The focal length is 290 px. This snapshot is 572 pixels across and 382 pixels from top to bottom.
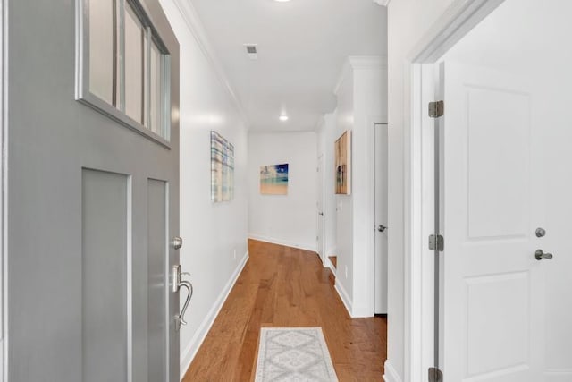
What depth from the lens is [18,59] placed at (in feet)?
1.14

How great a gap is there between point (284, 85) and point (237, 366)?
3061 millimetres

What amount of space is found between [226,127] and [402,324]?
9.40 feet

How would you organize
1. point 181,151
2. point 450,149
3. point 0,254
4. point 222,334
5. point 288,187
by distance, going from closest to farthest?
point 0,254 → point 450,149 → point 181,151 → point 222,334 → point 288,187

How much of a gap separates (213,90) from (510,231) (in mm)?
2652

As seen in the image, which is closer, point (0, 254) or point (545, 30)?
point (0, 254)

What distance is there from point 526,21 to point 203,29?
221 cm

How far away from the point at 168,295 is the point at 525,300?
6.12 feet

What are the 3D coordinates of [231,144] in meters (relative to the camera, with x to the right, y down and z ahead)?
(-0.72, -0.61, 3.82)

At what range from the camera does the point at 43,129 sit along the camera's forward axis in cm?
39

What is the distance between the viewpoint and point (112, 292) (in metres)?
0.62

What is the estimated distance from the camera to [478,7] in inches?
43.1

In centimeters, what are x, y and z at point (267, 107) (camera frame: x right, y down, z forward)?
(-30, -135, 476)

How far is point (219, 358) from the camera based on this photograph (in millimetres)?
2174

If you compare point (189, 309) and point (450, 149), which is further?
point (189, 309)

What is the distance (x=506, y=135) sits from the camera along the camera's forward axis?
161 centimetres

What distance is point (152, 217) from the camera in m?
0.86

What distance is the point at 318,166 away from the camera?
19.6 feet

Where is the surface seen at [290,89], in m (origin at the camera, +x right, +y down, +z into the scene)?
(0.05, -1.34, 3.84)

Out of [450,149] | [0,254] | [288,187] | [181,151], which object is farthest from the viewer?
[288,187]

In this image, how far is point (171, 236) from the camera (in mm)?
1013

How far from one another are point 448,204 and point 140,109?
144cm
